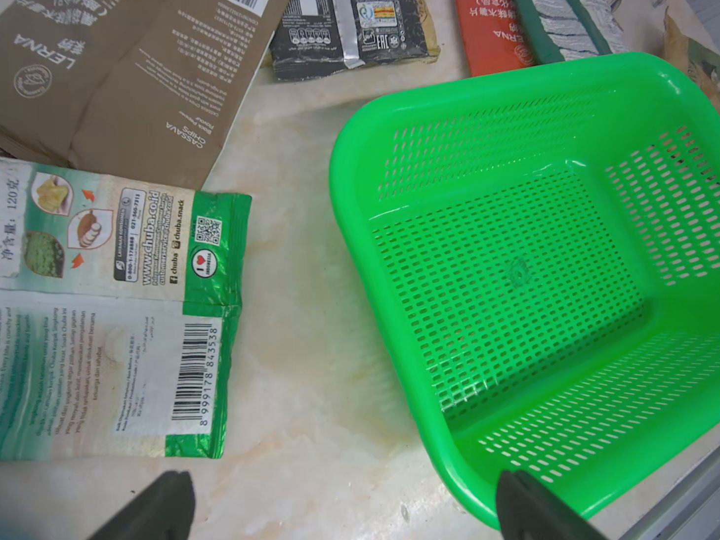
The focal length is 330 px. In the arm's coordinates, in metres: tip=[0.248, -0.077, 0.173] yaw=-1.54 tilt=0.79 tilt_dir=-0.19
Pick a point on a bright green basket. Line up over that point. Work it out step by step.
Bright green basket: at (572, 244)
Where the gripper would land: (287, 429)
Offset right in the image ≈ 0.281 m
Offset up in the image ≈ 0.158 m
Image right, in the arm's axes = (cos(yaw), sin(yaw)) = (cos(-1.54), sin(-1.54)) = (0.031, -1.000)
Image up, in the arm's axes = (-sin(yaw), cos(yaw)) = (1.000, 0.031)
Move = offset right × image right + offset up × image up = 0.281 × (0.031, -1.000) + 0.158 × (1.000, 0.031) = (0.167, -0.276) m
New position = tip + move = (0.248, -0.077) + (0.167, -0.276) = (0.415, -0.353) m
Length of the move = √(0.167² + (-0.276)²) = 0.323 m
Lined up already (within 0.02 m)? 0.323 ≥ 0.02, so no
